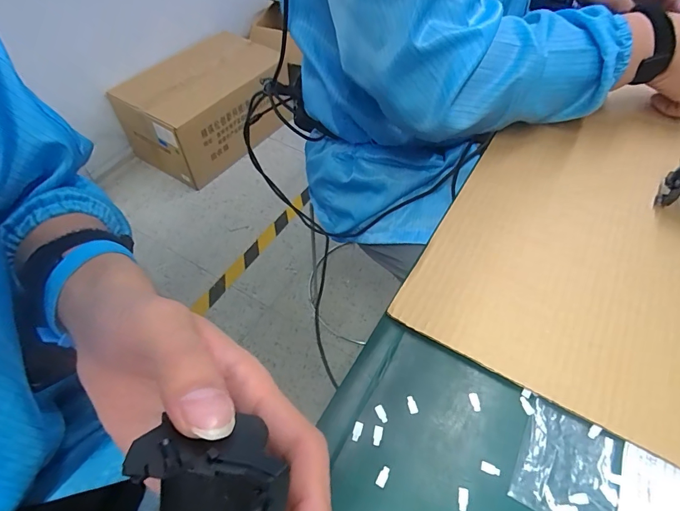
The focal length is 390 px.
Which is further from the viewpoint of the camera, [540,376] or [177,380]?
[540,376]

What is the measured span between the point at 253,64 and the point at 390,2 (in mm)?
1157

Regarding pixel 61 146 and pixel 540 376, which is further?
pixel 61 146

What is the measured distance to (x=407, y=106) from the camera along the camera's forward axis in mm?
363

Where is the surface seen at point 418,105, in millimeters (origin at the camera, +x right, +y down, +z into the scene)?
(74, -140, 360)

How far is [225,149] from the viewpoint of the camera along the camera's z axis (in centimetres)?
132.0

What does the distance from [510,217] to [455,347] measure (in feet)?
0.453

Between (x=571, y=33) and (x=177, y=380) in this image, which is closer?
(x=177, y=380)

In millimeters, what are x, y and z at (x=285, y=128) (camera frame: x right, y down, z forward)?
(-193, -456, 1402)

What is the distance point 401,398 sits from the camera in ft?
0.840

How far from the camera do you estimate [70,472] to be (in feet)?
1.046

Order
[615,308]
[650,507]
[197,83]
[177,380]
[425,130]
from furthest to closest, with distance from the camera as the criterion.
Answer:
[197,83]
[425,130]
[615,308]
[650,507]
[177,380]

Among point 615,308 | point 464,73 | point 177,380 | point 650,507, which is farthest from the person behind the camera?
point 464,73

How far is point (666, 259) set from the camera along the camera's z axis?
0.317 metres

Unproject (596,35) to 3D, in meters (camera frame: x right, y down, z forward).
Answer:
(0.232, -0.199, 0.342)

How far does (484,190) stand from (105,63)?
1747 millimetres

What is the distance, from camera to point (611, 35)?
13.54 inches

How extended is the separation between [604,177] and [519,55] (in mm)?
143

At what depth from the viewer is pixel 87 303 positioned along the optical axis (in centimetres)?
21.5

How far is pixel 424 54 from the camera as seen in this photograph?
322 mm

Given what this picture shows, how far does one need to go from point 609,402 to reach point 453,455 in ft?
0.344

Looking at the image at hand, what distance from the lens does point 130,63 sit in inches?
62.55

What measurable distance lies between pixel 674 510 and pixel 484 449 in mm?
104
